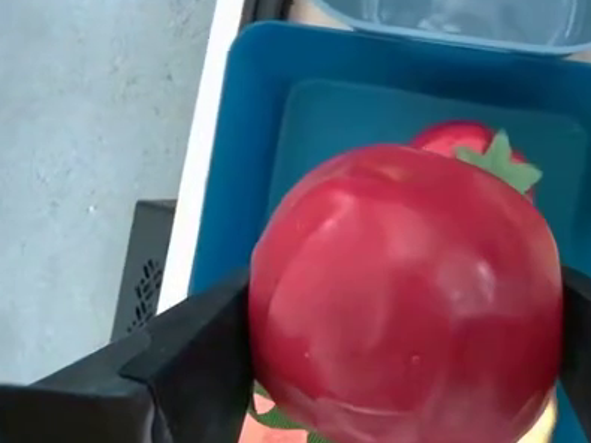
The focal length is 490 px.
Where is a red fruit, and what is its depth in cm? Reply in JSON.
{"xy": [407, 289], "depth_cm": 8.2}
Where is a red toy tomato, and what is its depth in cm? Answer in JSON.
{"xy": [461, 139], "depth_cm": 20.8}
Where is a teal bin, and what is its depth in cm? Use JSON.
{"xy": [331, 90], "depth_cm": 27.6}
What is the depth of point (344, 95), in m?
0.275
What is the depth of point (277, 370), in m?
0.087
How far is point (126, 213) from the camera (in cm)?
120.0
